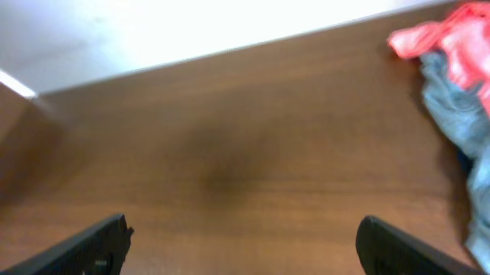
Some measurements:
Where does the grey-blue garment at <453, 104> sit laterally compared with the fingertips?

right 11.6 in

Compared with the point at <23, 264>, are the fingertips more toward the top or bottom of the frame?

top

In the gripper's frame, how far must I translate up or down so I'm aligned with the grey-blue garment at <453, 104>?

down 1.2 in

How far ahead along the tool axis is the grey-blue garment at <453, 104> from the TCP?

~10.4 in

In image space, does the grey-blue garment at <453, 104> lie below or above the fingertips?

above

